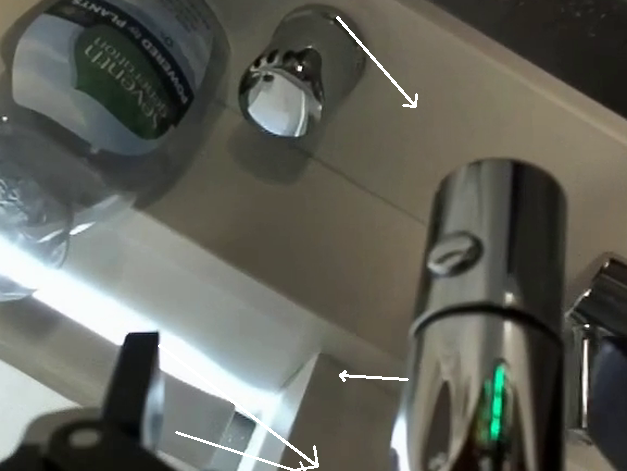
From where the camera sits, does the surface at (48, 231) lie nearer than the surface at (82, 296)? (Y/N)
Y

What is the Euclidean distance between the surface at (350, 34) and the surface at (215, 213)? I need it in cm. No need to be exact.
About 10 cm

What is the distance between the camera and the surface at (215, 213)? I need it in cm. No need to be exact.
About 38 cm

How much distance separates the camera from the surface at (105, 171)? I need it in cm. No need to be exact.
About 31 cm

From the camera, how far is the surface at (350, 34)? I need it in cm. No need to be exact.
About 38 cm

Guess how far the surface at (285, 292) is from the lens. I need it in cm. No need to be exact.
About 37 cm

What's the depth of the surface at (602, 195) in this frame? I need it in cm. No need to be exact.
About 41 cm

